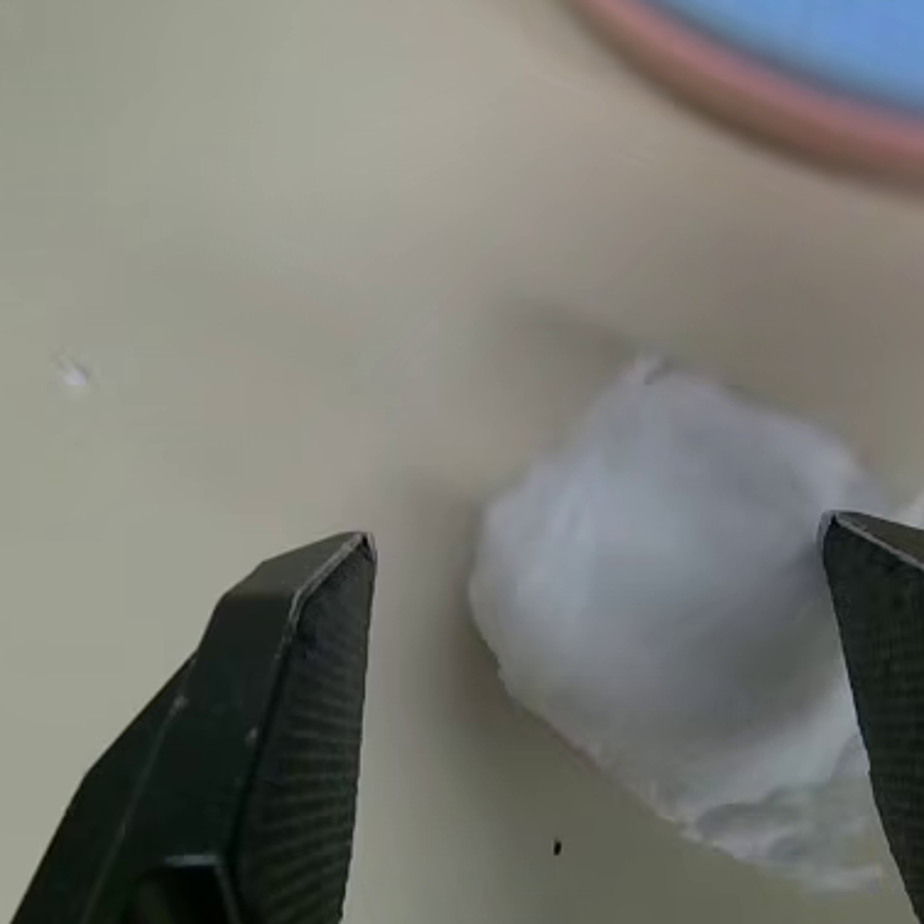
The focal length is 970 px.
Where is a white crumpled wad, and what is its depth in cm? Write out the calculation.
Pixel: (702, 623)
Opposite edges: (640, 801), (808, 424)
Apparent size = √((808 - 640)² + (801 - 424)²) = 413 px
Actual size ≈ 4.6 cm
Distance = focal length · actual size / apparent size = 970 · 4.6 / 413 = 10.8 cm
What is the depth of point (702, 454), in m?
0.11
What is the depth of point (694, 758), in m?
0.10
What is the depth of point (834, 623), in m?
0.10
